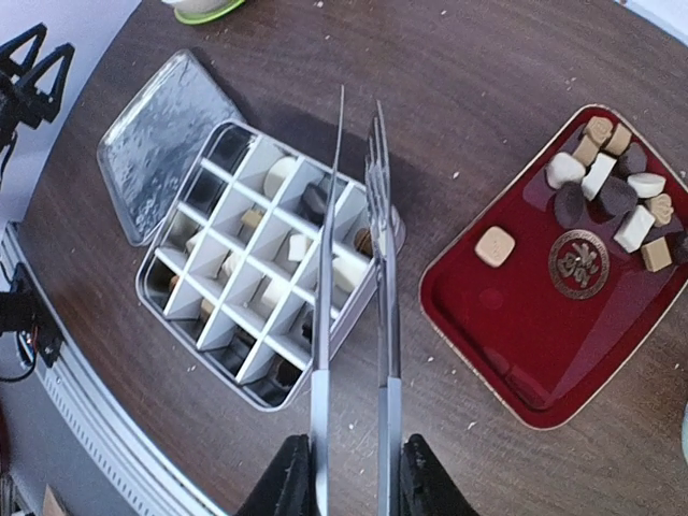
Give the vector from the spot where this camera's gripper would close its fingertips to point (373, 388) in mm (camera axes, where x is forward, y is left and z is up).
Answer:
(197, -19, -56)

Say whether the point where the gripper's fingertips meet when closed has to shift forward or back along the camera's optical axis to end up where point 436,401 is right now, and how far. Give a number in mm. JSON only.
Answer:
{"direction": "forward", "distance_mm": 182}

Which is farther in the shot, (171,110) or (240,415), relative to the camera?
(171,110)

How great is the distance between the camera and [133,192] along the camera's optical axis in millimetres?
381

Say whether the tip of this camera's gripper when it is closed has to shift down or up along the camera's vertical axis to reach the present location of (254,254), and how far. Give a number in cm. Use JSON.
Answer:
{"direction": "up", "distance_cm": 5.5}

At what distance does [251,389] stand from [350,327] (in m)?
0.10

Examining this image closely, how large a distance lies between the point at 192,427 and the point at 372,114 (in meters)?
0.36

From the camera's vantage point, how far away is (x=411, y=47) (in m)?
0.31

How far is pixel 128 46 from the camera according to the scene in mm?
431

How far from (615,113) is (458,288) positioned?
0.678ft

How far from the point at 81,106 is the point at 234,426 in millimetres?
536

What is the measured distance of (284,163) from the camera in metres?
0.30

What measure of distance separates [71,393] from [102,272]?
195 millimetres

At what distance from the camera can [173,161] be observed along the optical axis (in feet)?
1.21

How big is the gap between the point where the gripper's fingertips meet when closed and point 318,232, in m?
0.19

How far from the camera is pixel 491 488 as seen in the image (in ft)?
0.83

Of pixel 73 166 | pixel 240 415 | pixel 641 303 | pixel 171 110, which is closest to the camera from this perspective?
pixel 641 303

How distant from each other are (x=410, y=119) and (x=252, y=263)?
0.597ft

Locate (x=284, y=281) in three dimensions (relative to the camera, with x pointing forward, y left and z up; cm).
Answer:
(26.4, 4.7, -1.9)

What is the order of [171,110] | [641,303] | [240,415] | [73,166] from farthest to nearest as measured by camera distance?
1. [73,166]
2. [171,110]
3. [240,415]
4. [641,303]

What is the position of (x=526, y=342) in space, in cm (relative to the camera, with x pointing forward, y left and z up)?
(25.9, -14.0, -6.9)

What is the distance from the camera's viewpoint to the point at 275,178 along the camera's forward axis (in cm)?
30.6

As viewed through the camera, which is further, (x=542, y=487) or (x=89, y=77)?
(x=89, y=77)

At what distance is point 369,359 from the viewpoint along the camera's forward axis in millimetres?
293

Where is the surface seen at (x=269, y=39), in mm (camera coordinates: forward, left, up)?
(355, 90, 243)

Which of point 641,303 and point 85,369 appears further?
point 85,369

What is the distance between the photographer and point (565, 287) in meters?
0.25
